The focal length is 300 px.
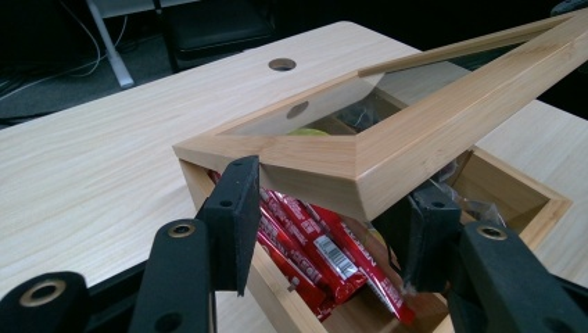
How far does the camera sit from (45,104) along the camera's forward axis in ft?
5.04

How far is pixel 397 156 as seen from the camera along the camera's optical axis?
78 millimetres

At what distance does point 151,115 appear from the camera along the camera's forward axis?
428 mm

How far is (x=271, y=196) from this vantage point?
9.45 inches

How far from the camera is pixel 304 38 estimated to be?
623mm

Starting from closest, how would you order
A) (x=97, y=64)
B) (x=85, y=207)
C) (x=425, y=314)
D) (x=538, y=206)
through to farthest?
(x=425, y=314) → (x=538, y=206) → (x=85, y=207) → (x=97, y=64)

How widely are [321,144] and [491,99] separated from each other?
0.06 metres

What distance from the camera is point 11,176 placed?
1.130ft

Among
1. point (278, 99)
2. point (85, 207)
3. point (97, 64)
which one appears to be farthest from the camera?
point (97, 64)

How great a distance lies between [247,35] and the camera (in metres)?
1.16

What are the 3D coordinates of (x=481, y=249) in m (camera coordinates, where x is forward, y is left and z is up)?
(0.061, -0.039, -0.017)

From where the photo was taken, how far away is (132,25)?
6.609 ft

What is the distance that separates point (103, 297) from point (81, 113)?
18.48 inches

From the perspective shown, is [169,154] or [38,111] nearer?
[169,154]

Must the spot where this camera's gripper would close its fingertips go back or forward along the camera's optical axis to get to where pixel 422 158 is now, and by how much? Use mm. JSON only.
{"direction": "back", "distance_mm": 30}

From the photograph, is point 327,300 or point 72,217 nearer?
point 327,300

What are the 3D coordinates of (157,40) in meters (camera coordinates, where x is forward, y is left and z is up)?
(2.069, 0.945, 0.869)

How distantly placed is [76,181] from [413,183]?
1.250 feet

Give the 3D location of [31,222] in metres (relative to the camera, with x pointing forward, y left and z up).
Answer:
(0.301, 0.265, -0.057)

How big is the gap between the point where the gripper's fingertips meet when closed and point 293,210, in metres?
0.12

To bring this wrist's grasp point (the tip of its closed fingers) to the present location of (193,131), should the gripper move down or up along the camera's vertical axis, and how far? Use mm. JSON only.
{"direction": "up", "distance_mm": 55}

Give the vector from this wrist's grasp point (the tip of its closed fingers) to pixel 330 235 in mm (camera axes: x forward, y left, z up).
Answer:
(107, -17, -43)

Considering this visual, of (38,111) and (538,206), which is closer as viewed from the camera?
(538,206)

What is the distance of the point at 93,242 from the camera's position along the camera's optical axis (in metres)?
0.29

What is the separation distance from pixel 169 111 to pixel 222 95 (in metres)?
0.08

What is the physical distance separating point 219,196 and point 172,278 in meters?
0.03
